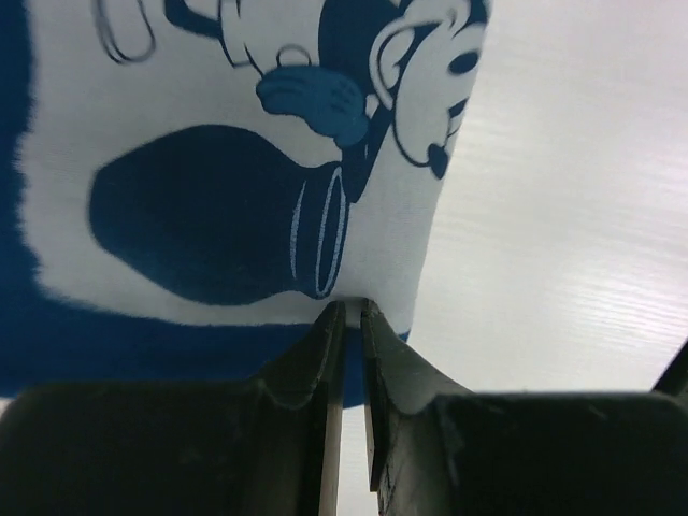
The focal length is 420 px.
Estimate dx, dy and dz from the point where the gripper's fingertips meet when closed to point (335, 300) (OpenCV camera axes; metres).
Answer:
(-0.006, -0.005, -0.005)

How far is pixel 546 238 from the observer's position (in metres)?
0.19

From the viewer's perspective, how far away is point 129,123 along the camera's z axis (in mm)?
126

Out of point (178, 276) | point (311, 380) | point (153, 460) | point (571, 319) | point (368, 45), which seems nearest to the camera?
point (153, 460)

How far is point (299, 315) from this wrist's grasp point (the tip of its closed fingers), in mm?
20

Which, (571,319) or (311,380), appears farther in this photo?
(571,319)

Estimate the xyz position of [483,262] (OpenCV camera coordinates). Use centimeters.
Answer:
(6.1, 0.2, 19.0)

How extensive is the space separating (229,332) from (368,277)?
5.5cm

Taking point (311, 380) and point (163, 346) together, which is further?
point (163, 346)

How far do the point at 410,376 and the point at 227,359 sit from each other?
0.310 ft

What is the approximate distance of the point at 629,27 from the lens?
15.0cm

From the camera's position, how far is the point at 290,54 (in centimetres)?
12.1

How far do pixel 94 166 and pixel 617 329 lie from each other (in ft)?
0.79

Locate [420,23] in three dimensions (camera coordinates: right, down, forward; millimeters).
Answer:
(21, -70, 124)

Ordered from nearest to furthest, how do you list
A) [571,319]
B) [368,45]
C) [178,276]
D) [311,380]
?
[311,380], [368,45], [178,276], [571,319]

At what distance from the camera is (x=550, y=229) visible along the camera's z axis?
184 mm

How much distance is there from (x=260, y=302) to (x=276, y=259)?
0.02 metres

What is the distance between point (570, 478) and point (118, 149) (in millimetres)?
141

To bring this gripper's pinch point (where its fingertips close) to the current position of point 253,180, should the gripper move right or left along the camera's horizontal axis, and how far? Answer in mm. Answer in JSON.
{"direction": "left", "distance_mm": 32}

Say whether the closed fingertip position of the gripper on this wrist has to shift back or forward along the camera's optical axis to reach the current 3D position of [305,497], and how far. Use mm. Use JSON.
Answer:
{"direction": "back", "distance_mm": 79}

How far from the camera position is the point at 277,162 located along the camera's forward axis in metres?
0.13

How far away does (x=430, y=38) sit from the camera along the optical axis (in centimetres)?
12.7

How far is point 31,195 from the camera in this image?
130mm

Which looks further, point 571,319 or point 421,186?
point 571,319

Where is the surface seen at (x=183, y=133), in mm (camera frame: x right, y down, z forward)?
(-51, -38, 127)

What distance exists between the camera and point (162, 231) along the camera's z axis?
137 mm

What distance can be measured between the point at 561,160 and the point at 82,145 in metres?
0.17
